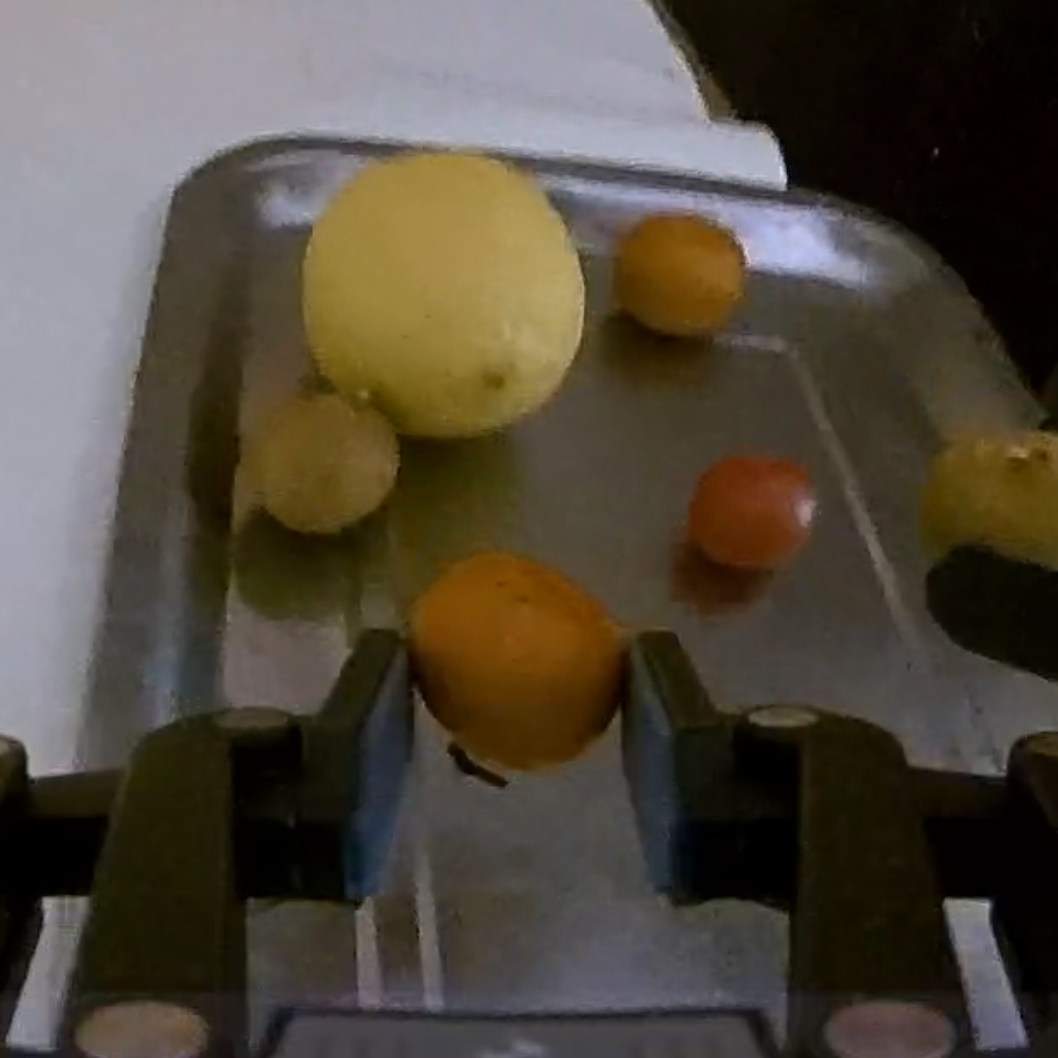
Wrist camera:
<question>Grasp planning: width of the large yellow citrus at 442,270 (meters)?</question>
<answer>Approx. 0.054 meters</answer>
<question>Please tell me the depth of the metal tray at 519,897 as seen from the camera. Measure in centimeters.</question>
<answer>Approx. 18.6 centimeters</answer>
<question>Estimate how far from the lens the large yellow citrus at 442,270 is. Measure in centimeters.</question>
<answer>Approx. 23.4 centimeters</answer>
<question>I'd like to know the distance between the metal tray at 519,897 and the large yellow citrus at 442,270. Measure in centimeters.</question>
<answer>Approx. 11.2 centimeters</answer>
